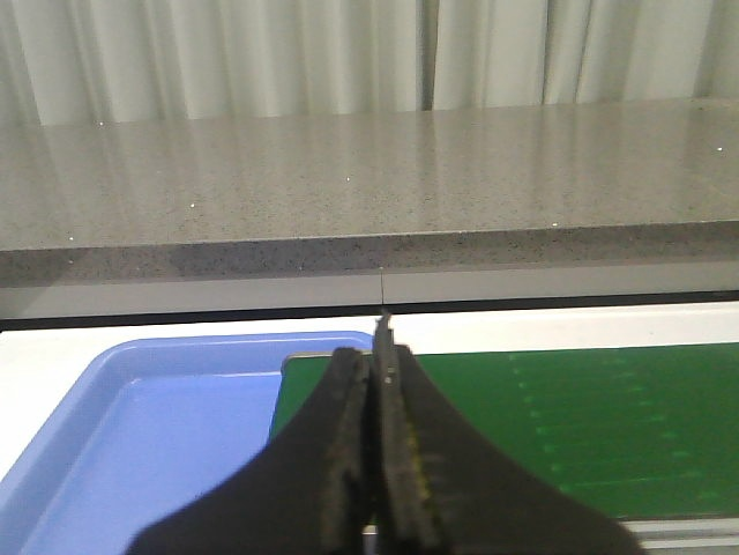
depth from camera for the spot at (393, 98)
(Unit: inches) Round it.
45
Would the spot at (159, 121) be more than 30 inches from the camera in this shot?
yes
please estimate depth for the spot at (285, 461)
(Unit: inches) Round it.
3
